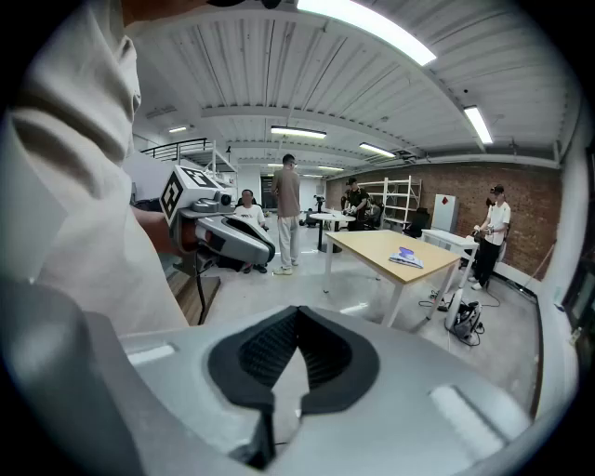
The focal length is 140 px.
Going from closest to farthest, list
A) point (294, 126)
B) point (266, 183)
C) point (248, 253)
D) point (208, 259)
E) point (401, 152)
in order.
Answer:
point (248, 253), point (208, 259), point (294, 126), point (401, 152), point (266, 183)

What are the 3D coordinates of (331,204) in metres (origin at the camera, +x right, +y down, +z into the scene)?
(1.483, -1.470, 6.265)

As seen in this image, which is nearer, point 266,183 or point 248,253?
point 248,253

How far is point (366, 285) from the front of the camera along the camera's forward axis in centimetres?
186.9

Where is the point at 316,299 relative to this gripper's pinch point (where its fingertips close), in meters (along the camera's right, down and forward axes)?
(0.218, 0.716, 1.510)

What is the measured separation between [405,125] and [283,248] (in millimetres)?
3742

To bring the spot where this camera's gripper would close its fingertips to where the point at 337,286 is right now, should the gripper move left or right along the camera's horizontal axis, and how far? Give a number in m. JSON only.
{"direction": "right", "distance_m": 0.552}

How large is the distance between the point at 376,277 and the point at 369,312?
2.782ft

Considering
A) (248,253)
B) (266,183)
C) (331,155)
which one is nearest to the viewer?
(248,253)

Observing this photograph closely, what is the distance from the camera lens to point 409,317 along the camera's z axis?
120.6 cm

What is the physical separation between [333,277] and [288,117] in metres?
2.997

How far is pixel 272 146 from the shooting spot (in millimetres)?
3992

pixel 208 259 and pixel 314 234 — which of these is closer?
pixel 208 259

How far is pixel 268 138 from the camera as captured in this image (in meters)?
3.659

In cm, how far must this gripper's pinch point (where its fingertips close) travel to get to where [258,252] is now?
7.7

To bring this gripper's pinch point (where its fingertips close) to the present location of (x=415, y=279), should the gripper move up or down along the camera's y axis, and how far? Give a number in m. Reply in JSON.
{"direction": "down", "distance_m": 0.183}

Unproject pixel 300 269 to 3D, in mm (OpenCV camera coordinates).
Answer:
(26, 548, 2332)

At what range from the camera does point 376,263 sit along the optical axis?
0.825m

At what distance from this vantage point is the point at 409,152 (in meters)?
3.038

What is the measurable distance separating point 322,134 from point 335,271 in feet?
9.445

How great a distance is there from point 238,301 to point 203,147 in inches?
270.11

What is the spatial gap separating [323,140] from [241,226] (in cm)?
477.3

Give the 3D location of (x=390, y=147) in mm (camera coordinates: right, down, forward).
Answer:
(2871, -2837, 3524)

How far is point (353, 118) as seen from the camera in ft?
7.858

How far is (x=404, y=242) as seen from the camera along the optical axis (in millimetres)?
1267

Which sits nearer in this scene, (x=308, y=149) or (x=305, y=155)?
(x=308, y=149)

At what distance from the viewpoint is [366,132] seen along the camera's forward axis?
2.631 metres
